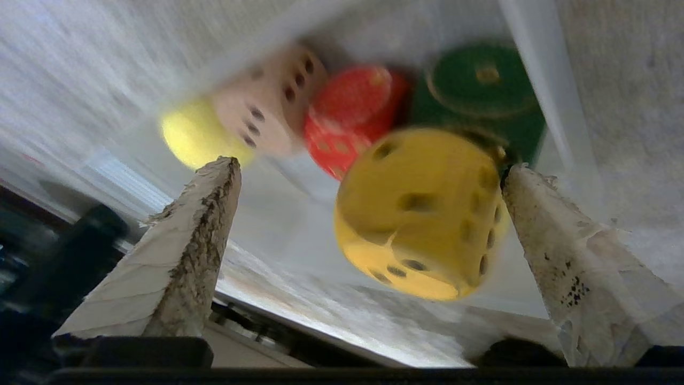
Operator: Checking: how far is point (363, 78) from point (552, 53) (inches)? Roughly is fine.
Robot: Approx. 3 in
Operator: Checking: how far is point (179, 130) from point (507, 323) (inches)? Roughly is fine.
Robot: Approx. 16 in
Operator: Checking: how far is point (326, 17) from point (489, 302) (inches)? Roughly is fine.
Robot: Approx. 14 in
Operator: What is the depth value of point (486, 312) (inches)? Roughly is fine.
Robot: Approx. 16 in
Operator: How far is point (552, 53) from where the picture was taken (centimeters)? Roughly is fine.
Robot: Approx. 14 cm
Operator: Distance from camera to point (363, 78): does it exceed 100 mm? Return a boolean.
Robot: True
